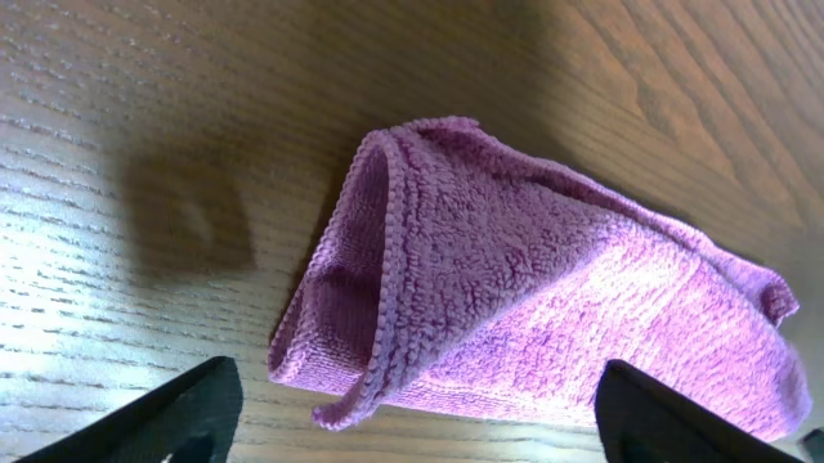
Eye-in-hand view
Q: How far must I push the gripper forward so the fingertips line up with the purple cloth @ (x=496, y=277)? (in mm)
A: 24
Q: The purple cloth - right of the hand or not?
A: yes
